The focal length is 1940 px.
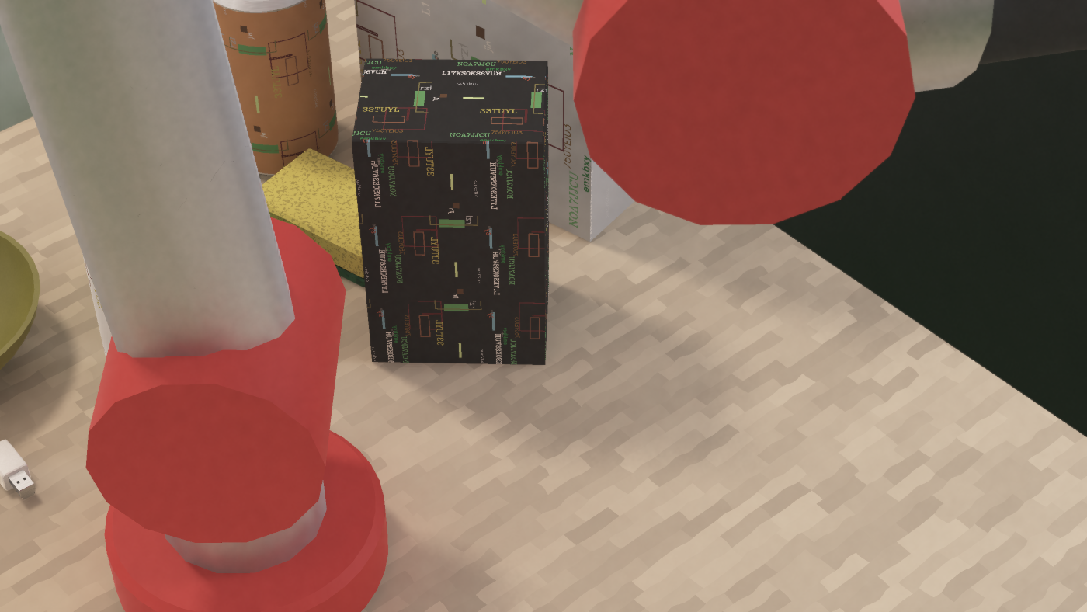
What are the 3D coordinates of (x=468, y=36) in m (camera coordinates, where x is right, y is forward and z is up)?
(-0.041, 1.052, 0.146)

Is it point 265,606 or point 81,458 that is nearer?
point 265,606

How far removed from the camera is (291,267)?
83.2 cm

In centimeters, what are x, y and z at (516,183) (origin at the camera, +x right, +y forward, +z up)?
(-1.3, 93.3, 5.9)

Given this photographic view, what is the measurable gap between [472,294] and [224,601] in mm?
212

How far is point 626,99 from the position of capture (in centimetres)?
56.4

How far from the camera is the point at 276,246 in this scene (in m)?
0.797

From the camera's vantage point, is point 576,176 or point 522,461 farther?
point 576,176

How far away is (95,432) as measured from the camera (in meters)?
0.786

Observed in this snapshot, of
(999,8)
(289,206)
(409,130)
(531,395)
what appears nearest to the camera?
(999,8)

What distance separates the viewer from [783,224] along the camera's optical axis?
1501mm

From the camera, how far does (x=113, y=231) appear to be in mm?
736

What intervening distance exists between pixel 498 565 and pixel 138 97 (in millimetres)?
325

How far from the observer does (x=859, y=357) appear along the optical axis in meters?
1.020

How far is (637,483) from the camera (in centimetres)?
95.7

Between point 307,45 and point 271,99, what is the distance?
0.125 ft
